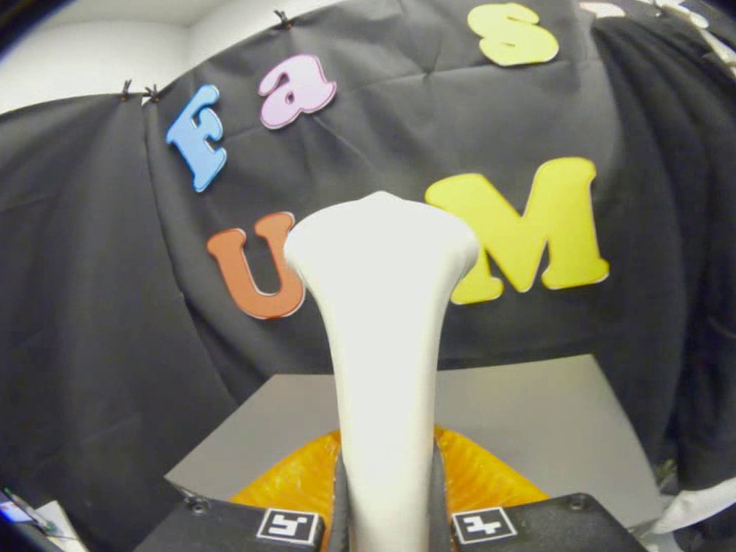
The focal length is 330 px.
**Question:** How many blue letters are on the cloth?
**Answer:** There is one blue letter.

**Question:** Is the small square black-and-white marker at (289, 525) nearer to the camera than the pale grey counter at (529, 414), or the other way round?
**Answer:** Going with the small square black-and-white marker.

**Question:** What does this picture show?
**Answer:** It shows a white object with a wide, flared end held up by a gripper, with colourful letters on a black cloth in the background.

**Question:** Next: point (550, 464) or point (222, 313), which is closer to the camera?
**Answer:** Point (550, 464), I think.

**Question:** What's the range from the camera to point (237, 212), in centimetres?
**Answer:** Its depth is about 76.0 centimetres.

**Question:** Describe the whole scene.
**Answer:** A gripper holds a smooth white object with a flared top in front of a grey surface. Behind it hangs a dark cloth decorated with large colourful letters. Part of a pale wall shows above the cloth at the upper left.

